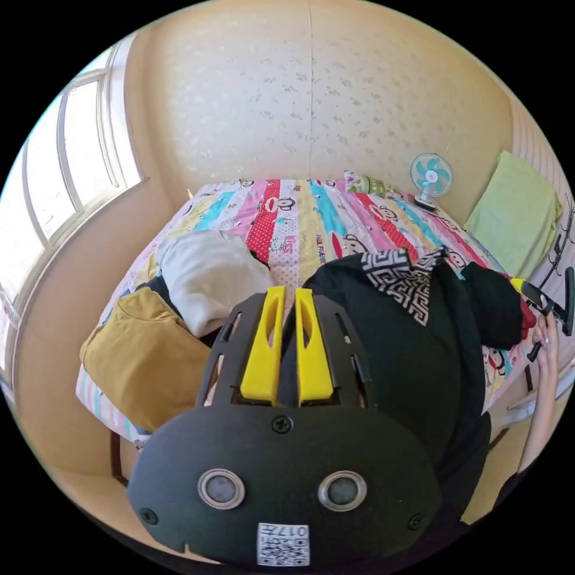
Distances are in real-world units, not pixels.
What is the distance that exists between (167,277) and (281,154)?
1436mm

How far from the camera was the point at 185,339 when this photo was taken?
294 mm

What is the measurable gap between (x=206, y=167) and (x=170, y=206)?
59.1cm

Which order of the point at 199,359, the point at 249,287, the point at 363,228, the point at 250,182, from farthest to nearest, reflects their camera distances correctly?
the point at 250,182
the point at 363,228
the point at 249,287
the point at 199,359

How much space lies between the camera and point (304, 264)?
2.022 ft

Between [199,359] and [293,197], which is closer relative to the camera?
[199,359]

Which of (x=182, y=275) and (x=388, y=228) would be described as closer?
(x=182, y=275)

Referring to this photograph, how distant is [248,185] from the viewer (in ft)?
3.959

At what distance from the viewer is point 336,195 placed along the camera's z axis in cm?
111.1

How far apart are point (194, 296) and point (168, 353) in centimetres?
12.9

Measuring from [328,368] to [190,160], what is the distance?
74.91 inches

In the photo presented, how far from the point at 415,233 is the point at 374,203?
1.366 ft

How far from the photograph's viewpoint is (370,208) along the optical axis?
1.006 meters

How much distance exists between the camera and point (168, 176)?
1.184m

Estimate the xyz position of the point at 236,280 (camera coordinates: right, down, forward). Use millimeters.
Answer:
(-137, -31, 407)

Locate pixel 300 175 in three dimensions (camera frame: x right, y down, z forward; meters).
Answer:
(0.088, -1.077, 1.321)

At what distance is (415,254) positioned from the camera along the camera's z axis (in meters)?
0.701

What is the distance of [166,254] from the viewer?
1.321 ft

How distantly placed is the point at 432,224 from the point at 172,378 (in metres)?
1.654

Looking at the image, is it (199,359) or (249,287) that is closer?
(199,359)

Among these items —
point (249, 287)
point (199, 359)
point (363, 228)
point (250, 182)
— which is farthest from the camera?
point (250, 182)

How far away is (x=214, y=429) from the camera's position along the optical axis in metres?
0.042

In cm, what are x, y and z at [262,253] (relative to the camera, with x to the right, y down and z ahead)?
(-11.6, -16.2, 66.3)
